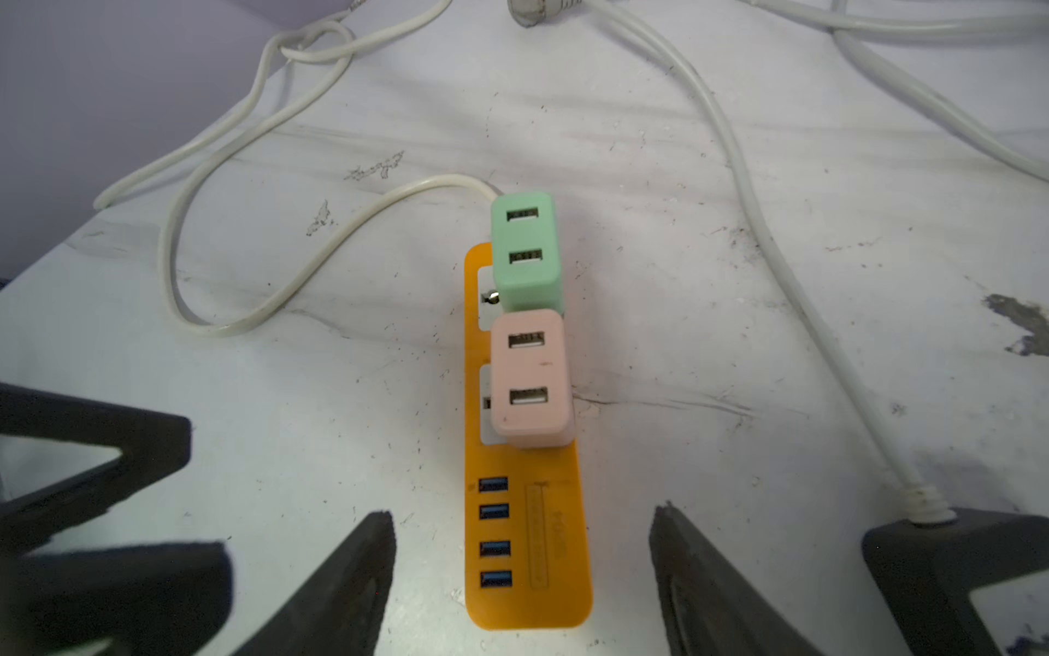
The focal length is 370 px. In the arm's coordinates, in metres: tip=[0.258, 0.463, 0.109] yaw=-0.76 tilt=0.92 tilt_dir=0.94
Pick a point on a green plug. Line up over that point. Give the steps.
Green plug: at (525, 250)
Where the gripper would land: (538, 519)
Offset right in the picture ~ 0.004 m
Offset up in the picture ~ 0.085 m
Picture right, in the arm's axes = (cos(yaw), sin(yaw)) = (cos(-0.76), sin(-0.76)) = (0.725, -0.689)
Picture up, in the arm's axes = (-sin(yaw), cos(yaw)) = (0.689, 0.725)
Move = offset right * picture right + offset up * picture up = 0.004 * (0.725, -0.689) + 0.085 * (0.689, 0.725) = (0.061, 0.059) m
Goal = tip + move = (0.258, 0.463) + (0.061, 0.059) = (0.319, 0.522) m
Distance to move = sqrt(0.061**2 + 0.059**2) = 0.085 m
Lined up before moving (within 0.02 m)? 0.085 >= 0.02, so no
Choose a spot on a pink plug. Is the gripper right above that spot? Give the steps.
Pink plug: at (530, 380)
Where the gripper would land: (538, 519)
Offset right in the picture ~ 0.005 m, ignoring height (the point only appears left of the landing spot because of the viewpoint)
Offset up in the picture ~ 0.039 m
Picture right, in the arm's axes = (cos(yaw), sin(yaw)) = (cos(-0.76), sin(-0.76)) = (0.725, -0.689)
Picture up, in the arm's axes = (-sin(yaw), cos(yaw)) = (0.689, 0.725)
Move = offset right * picture right + offset up * picture up = 0.005 * (0.725, -0.689) + 0.039 * (0.689, 0.725) = (0.030, 0.025) m
Goal = tip + move = (0.258, 0.463) + (0.030, 0.025) = (0.288, 0.488) m
Distance to move = sqrt(0.030**2 + 0.025**2) = 0.039 m
Lined up (within 0.02 m)? 0.039 >= 0.02, so no
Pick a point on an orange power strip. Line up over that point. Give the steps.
Orange power strip: at (561, 567)
Where the gripper would land: (538, 519)
Offset right in the picture ~ 0.008 m
Offset up in the picture ~ -0.016 m
Picture right, in the arm's axes = (cos(yaw), sin(yaw)) = (cos(-0.76), sin(-0.76)) = (0.725, -0.689)
Picture up, in the arm's axes = (-sin(yaw), cos(yaw)) = (0.689, 0.725)
Move = offset right * picture right + offset up * picture up = 0.008 * (0.725, -0.689) + (-0.016) * (0.689, 0.725) = (-0.005, -0.017) m
Goal = tip + move = (0.258, 0.463) + (-0.005, -0.017) = (0.253, 0.446) m
Distance to move = sqrt((-0.005)**2 + (-0.017)**2) = 0.018 m
Lined up before moving (within 0.02 m)? 0.018 < 0.02, so yes
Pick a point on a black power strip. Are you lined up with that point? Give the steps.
Black power strip: at (936, 567)
Where the gripper would land: (538, 519)
Offset right in the picture ~ 0.133 m
Offset up in the picture ~ -0.015 m
Picture right, in the arm's axes = (cos(yaw), sin(yaw)) = (cos(-0.76), sin(-0.76)) = (0.725, -0.689)
Picture up, in the arm's axes = (-sin(yaw), cos(yaw)) = (0.689, 0.725)
Move = offset right * picture right + offset up * picture up = 0.133 * (0.725, -0.689) + (-0.015) * (0.689, 0.725) = (0.086, -0.103) m
Goal = tip + move = (0.258, 0.463) + (0.086, -0.103) = (0.344, 0.360) m
Distance to move = sqrt(0.086**2 + (-0.103)**2) = 0.134 m
Lined up (within 0.02 m)? 0.134 >= 0.02, so no
